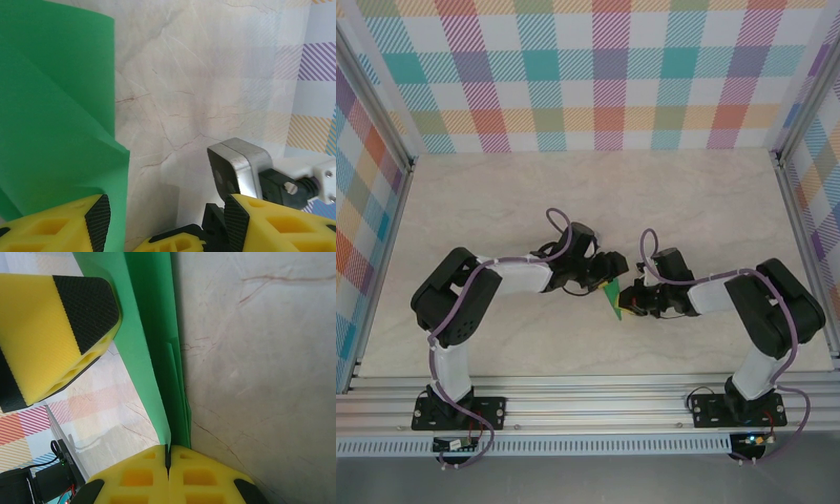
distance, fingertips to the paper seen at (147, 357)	4.6cm.
